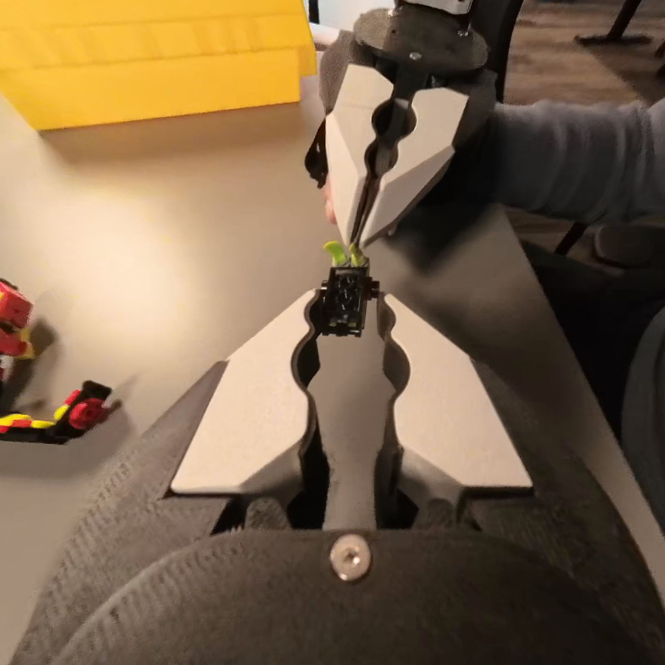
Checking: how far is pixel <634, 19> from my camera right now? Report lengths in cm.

251.7 cm

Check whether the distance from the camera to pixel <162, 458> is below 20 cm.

Yes

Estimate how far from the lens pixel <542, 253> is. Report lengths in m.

0.411 m

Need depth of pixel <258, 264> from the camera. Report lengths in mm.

248 mm

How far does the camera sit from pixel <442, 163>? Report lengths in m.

0.143 m

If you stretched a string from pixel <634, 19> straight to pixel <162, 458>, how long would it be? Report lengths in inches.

170.7 in

